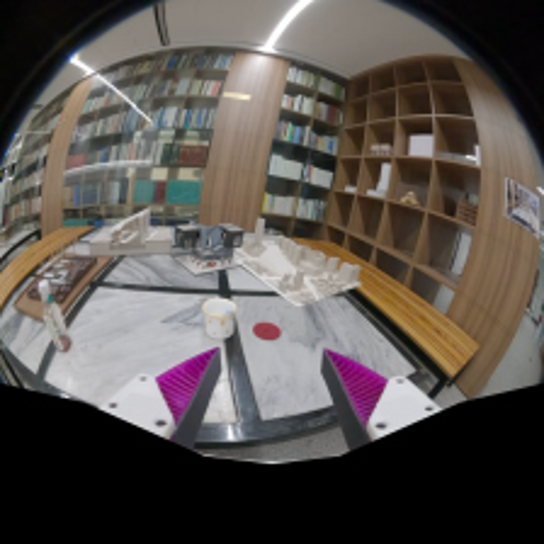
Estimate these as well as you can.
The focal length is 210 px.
What's the distance between the grey table located at (292, 365) and the small white cup located at (219, 319) in meters? A rough figure will do. 0.24
Of the two, pixel (120, 214) and the small white cup located at (219, 319), which one is farther back? pixel (120, 214)
what's the real distance pixel (120, 214) to the red disc located at (268, 329)
Answer in meters. A rough figure will do. 2.58
which is nearer, the red disc located at (268, 329) or the grey table located at (292, 365) grey table
Looking at this photo, is pixel (338, 193) or pixel (163, 336) farther from where the picture was taken? pixel (338, 193)
